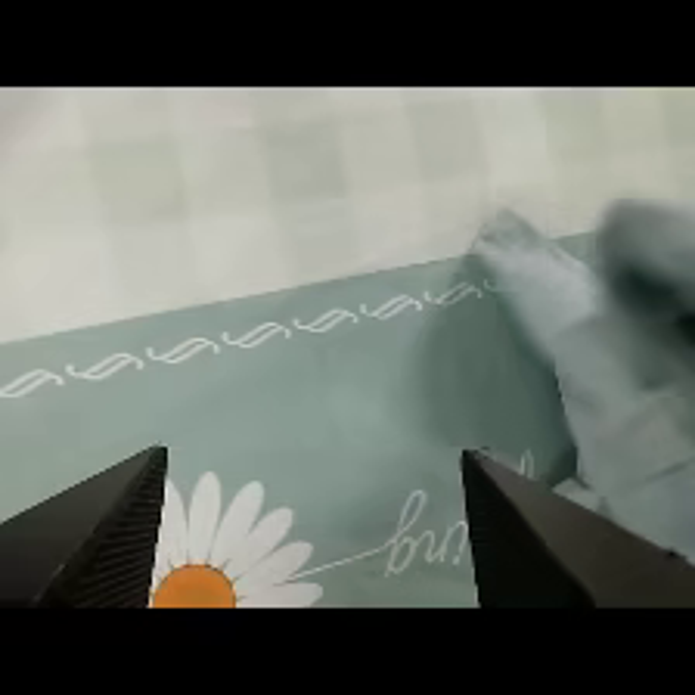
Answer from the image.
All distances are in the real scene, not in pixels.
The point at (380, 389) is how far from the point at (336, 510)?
2.5 in
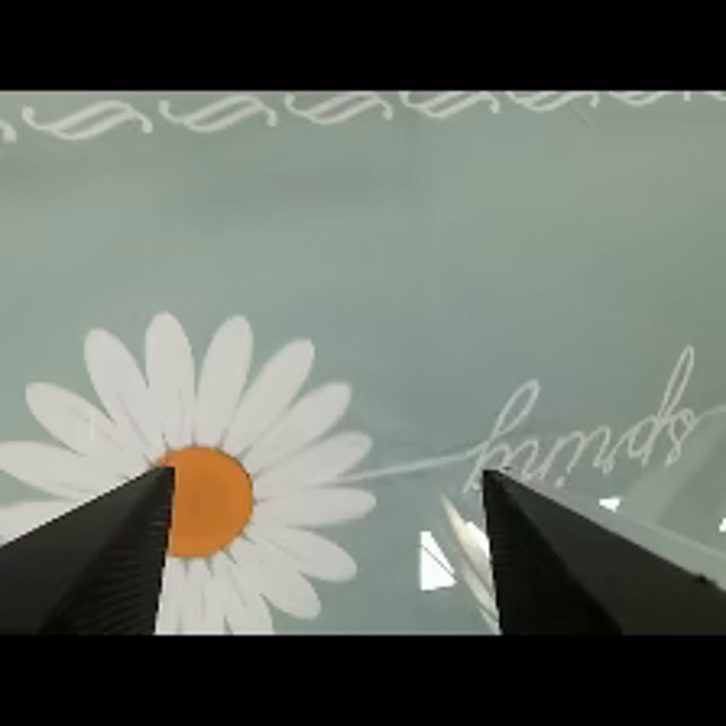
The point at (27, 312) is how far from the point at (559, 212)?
6.7 in
